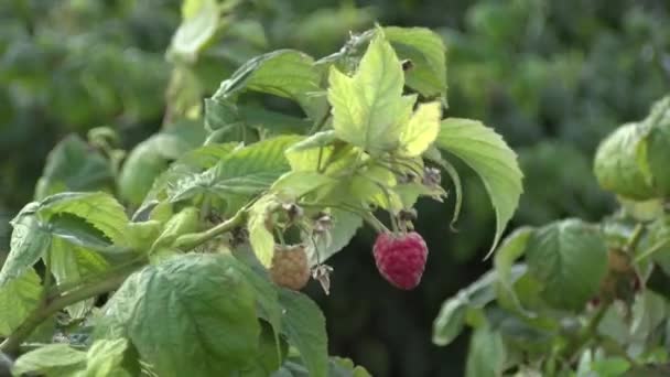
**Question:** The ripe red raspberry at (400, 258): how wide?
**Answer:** 2.0 cm

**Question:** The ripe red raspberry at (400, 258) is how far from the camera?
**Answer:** 97.4 cm

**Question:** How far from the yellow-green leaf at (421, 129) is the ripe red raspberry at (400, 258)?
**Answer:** 5.8 cm

